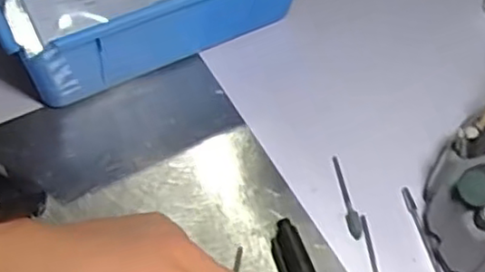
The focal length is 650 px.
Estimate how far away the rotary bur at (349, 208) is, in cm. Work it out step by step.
Edge pixels: (337, 158), (356, 240)
Physical span ≈ 4.2 cm
Span in pixels = √((356 − 337)² + (240 − 158)²) = 84 px
Distance = focal length × physical span / span in pixels = 650 × 4.2 / 84 = 32.5 cm
